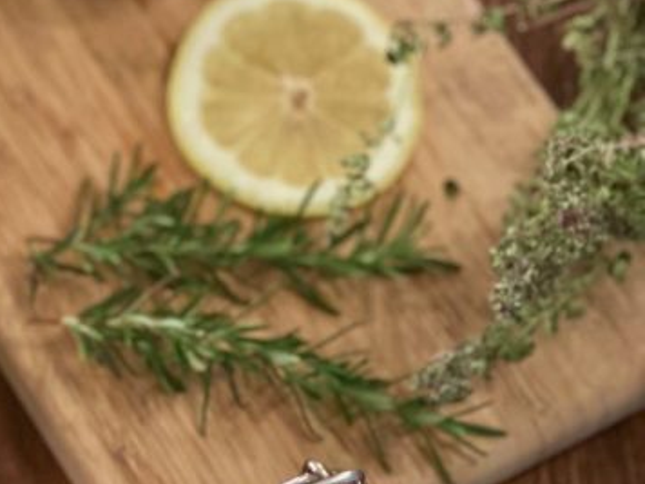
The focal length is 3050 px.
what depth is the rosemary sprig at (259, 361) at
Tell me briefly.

I'd say 71.0 cm.

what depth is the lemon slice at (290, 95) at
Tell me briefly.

I'd say 73.8 cm.

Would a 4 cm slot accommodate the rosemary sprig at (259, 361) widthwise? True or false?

True

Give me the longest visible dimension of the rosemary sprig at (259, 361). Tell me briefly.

It comes to about 10.3 cm.

